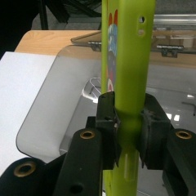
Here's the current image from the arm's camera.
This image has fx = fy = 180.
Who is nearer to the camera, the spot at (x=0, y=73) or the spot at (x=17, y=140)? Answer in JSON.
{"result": "spot at (x=17, y=140)"}

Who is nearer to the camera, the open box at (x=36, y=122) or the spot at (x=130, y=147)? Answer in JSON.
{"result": "spot at (x=130, y=147)"}

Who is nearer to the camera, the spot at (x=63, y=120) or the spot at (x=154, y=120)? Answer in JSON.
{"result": "spot at (x=154, y=120)"}

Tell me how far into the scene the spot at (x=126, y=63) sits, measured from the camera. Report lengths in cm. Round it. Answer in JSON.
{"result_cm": 7}

